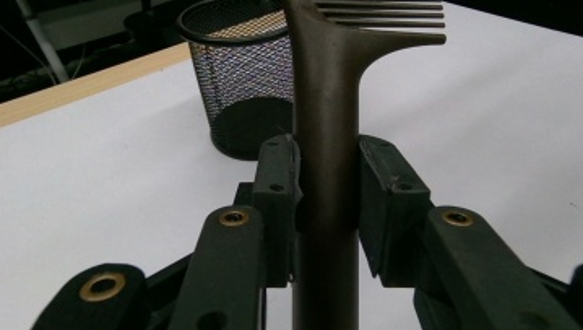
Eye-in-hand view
the cup at (242, 77) camera distance:
23 cm
pixel (215, 204) distance from viewpoint:
25 cm
pixel (246, 57) depth:
22 cm
lens-to-pixel (64, 233) distance:
24 cm
est. distance pixel (246, 57) to pixel (492, 85):
25 cm
d(the cup at (242, 77), pixel (336, 160)):
16 cm
pixel (75, 43) depth (from camera):
146 cm
pixel (75, 43) to pixel (228, 78) straight line:
155 cm
